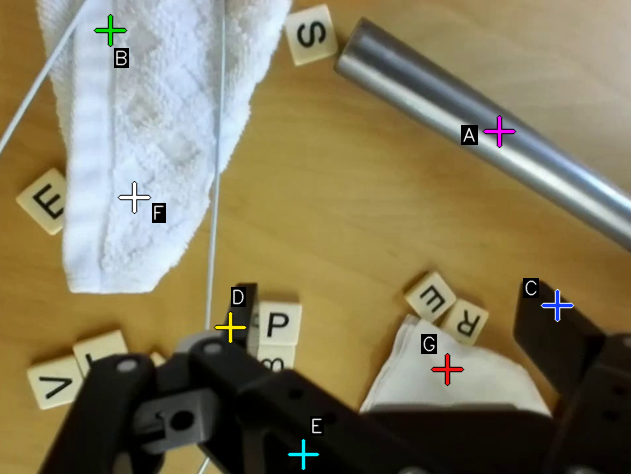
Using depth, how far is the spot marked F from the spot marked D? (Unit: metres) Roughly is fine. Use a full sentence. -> The real-world distance between the spot marked F and the spot marked D is approximately 0.07 m.
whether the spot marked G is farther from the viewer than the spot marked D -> yes
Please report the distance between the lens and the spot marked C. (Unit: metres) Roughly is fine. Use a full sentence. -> Seen from the camera, the spot marked C lies at a depth of 0.14 m.
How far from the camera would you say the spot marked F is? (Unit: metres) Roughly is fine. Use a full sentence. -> The camera sees the spot marked F at a depth of 0.17 m.
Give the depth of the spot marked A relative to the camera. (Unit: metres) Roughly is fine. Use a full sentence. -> The distance between the lens and the spot marked A is 0.19 m.
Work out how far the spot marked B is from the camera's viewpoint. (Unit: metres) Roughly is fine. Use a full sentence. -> Along the camera's viewing axis, the spot marked B is 0.16 m out.
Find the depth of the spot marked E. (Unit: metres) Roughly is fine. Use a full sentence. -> Seen from the camera, the spot marked E lies at a depth of 0.08 m.
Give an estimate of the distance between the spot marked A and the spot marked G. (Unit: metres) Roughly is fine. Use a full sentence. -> The distance separating the spot marked A and the spot marked G is roughly 0.11 m.
